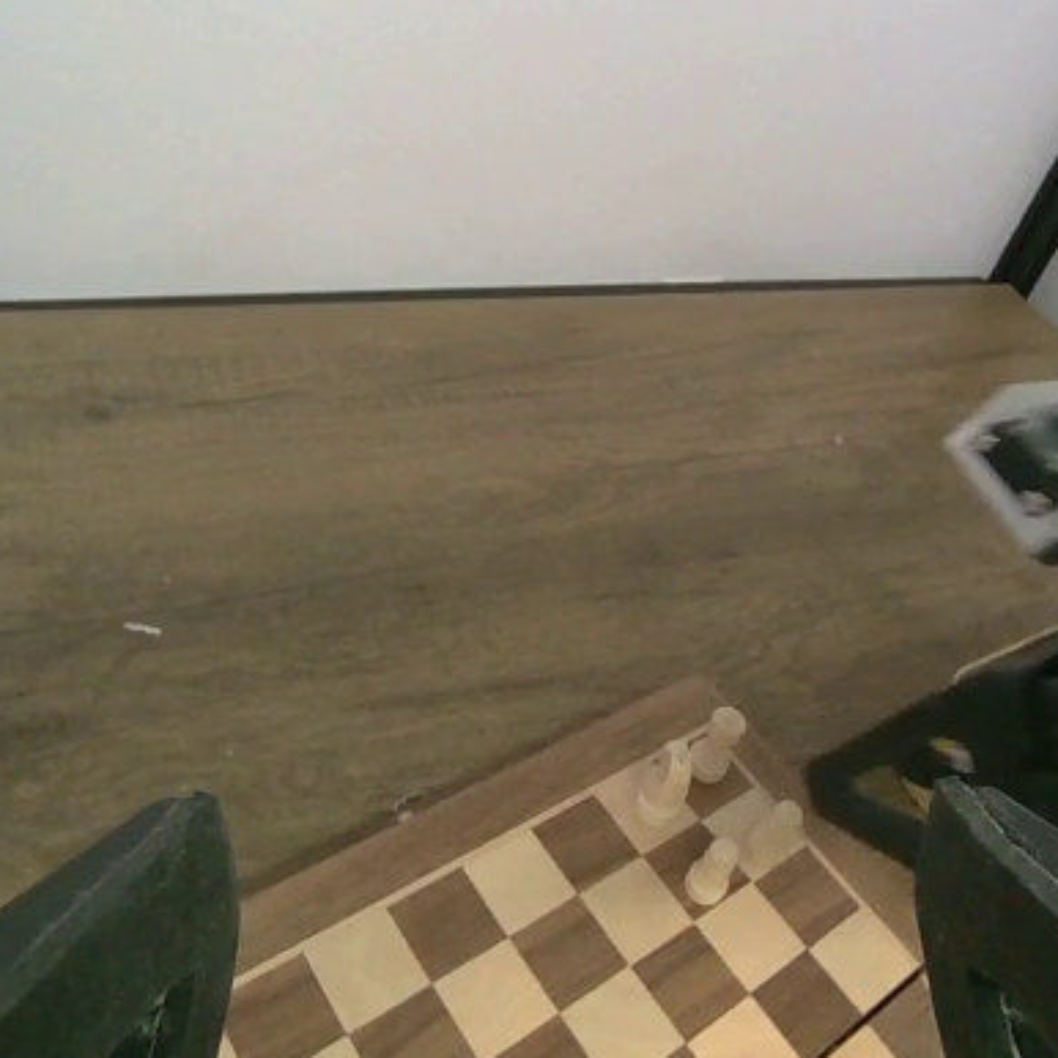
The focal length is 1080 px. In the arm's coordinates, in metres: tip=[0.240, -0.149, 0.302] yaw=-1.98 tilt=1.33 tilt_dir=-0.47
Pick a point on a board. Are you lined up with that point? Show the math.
Board: pixel (502, 955)
Spot straight below the gripper: below the image
Gap right in the image ~ 0.038 m
Gap up in the image ~ 0.124 m
Image right, in the arm's axes = (cos(yaw), sin(yaw)) = (cos(-1.98), sin(-1.98)) = (-0.398, -0.917)
Image up, in the arm's axes = (-sin(yaw), cos(yaw)) = (0.917, -0.398)
Move = gap right * image right + gap up * image up = 0.038 * (-0.398, -0.917) + 0.124 * (0.917, -0.398) = (0.099, -0.084) m
Goal = tip + move = (0.240, -0.149) + (0.099, -0.084) = (0.339, -0.233) m
Distance to move = sqrt(0.099**2 + (-0.084)**2) = 0.130 m
Lined up (within 0.02 m)? 0.130 >= 0.02, so no
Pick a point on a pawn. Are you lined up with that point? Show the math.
Pawn: pixel (711, 755)
Spot straight below the gripper: below the image
Gap right in the image ~ 0.114 m
Gap up in the image ~ 0.207 m
Image right, in the arm's axes = (cos(yaw), sin(yaw)) = (cos(-1.98), sin(-1.98)) = (-0.398, -0.917)
Image up, in the arm's axes = (-sin(yaw), cos(yaw)) = (0.917, -0.398)
Move = gap right * image right + gap up * image up = 0.114 * (-0.398, -0.917) + 0.207 * (0.917, -0.398) = (0.144, -0.187) m
Goal = tip + move = (0.240, -0.149) + (0.144, -0.187) = (0.384, -0.336) m
Distance to move = sqrt(0.144**2 + (-0.187)**2) = 0.236 m
Lined up (within 0.02 m)? 0.236 >= 0.02, so no
